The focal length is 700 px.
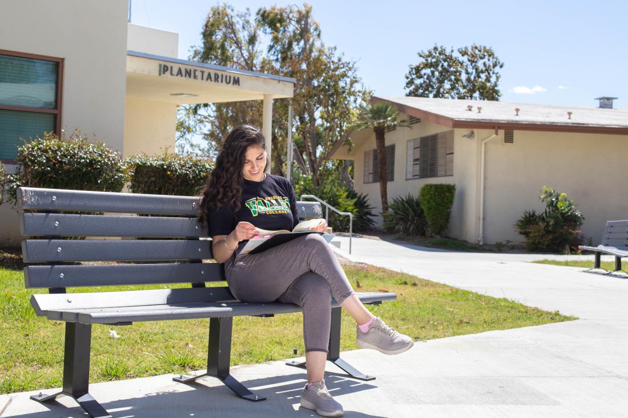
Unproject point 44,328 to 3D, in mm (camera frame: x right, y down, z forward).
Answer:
(-1922, 854, 4977)

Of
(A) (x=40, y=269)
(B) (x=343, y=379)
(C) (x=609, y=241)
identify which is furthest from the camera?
(C) (x=609, y=241)

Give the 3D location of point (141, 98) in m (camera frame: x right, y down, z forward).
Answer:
(-3.78, -2.42, 15.33)

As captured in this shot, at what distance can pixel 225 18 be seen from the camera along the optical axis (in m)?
34.0

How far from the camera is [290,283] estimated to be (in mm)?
3746

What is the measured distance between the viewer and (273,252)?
3797 mm

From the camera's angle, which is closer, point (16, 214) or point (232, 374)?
point (232, 374)

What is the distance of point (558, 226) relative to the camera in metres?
16.2

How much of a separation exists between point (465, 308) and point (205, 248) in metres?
3.52

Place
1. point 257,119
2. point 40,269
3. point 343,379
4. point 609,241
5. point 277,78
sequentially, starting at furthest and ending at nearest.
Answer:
1. point 257,119
2. point 277,78
3. point 609,241
4. point 343,379
5. point 40,269

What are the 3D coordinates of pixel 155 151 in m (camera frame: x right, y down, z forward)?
(-3.51, -1.27, 15.41)

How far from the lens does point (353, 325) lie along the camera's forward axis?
592 cm

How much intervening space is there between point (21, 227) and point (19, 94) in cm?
739

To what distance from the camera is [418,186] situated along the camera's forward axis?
841 inches

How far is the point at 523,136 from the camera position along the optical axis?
1825cm

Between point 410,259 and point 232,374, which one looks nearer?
point 232,374

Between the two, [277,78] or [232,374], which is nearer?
[232,374]

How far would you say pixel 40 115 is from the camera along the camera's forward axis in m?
10.3

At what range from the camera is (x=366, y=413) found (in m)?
3.52

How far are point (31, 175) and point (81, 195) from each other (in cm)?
518

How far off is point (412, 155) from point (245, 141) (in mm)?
18207

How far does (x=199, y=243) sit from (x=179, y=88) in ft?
33.6

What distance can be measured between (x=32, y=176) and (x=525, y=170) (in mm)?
13297
